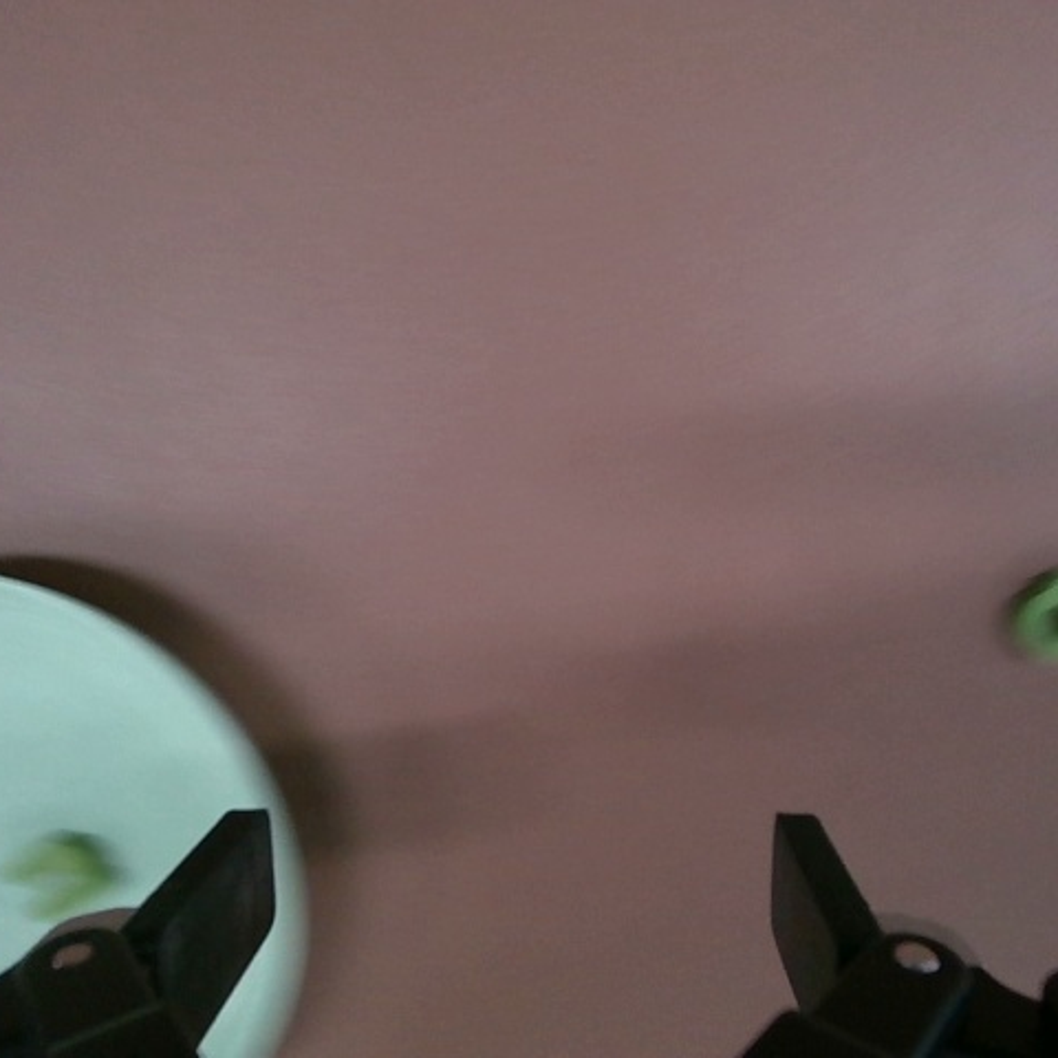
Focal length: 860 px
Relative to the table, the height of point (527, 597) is 0 centimetres.
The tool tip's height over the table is 11 centimetres.
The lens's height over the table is 26 centimetres.
